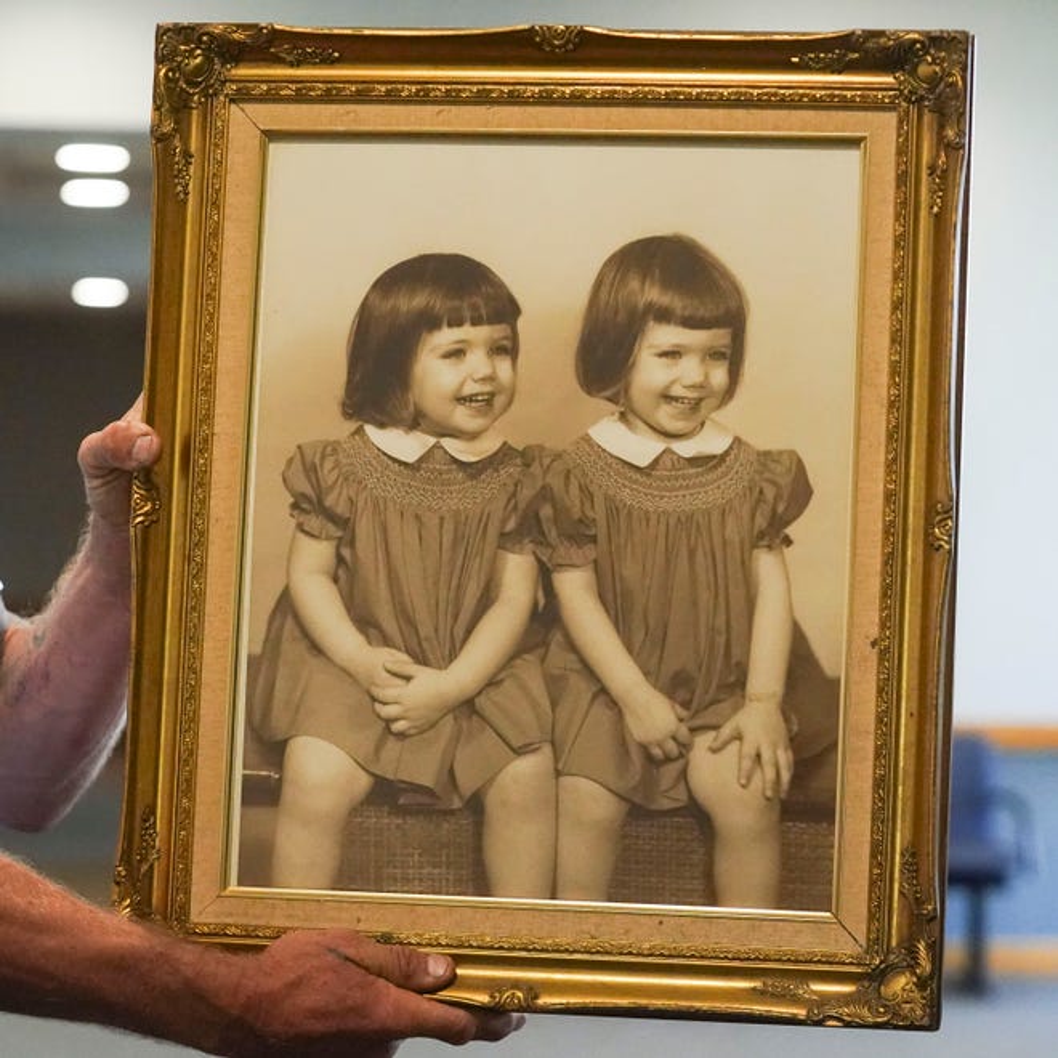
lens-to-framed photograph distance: 1.5 m
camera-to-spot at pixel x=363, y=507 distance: 1.5 m
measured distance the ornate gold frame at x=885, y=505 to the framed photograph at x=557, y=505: 0.2 m
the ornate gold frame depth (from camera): 1.5 m
